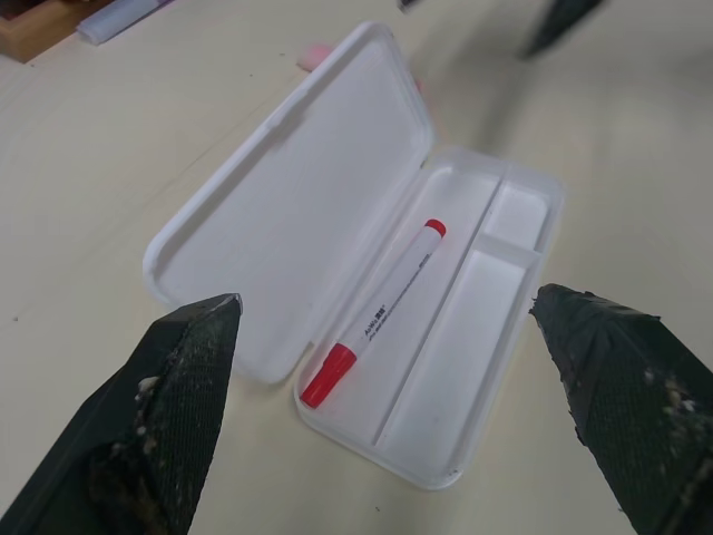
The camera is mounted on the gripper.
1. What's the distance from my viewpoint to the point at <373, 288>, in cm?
25.1 cm
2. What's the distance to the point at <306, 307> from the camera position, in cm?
23.1 cm
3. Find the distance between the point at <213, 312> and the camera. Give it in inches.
3.4 in
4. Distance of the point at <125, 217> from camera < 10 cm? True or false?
false
